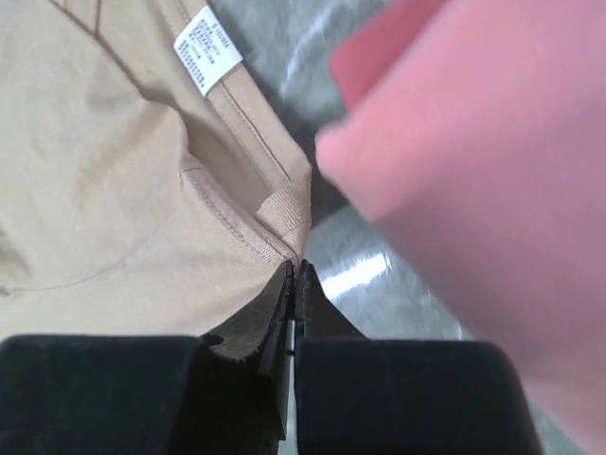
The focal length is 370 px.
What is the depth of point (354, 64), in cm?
14.5
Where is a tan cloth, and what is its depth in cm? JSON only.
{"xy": [154, 199], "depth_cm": 21.7}
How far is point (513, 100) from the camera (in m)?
0.09
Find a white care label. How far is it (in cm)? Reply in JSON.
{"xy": [203, 46], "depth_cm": 18.6}
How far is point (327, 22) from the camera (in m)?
0.17
